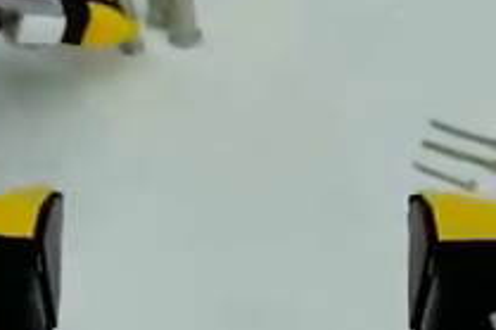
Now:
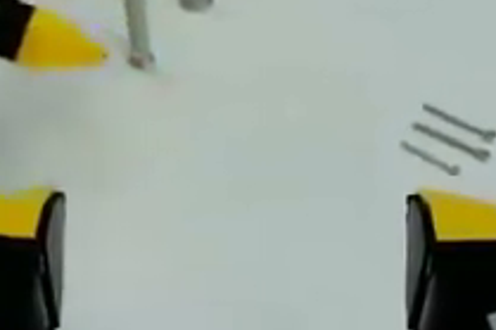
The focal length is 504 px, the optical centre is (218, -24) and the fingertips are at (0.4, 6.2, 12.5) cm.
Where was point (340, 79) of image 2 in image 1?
[339, 101]
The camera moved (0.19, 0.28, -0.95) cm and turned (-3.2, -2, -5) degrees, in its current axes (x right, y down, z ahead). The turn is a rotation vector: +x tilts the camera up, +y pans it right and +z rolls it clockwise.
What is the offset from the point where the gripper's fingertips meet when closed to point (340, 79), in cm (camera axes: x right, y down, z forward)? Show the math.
In image 1: (339, 101)
Lens distortion: small
Corrected for the turn = (339, 101) rotated by (3.2, 2, 5) degrees = (346, 83)
Parallax in x = 346 - 340 = 6 px, too small to triangulate
Depth ≈ 32.4 cm
Right of the camera ≈ 8.1 cm
Down from the camera ≈ 6.9 cm
Offset = (right, down, depth) - fingertips = (8.1, 6.9, 32.4) - (0.4, 6.2, 12.5) = (7.7, 0.7, 19.9) cm
Between the fingers? no
